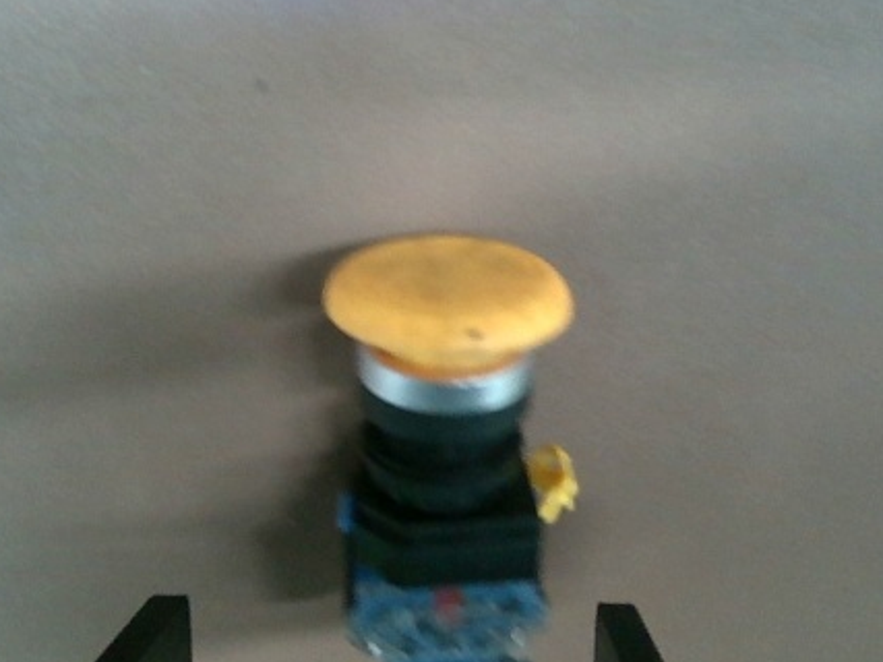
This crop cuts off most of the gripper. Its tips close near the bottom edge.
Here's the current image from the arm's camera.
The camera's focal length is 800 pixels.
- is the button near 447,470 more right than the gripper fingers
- Yes
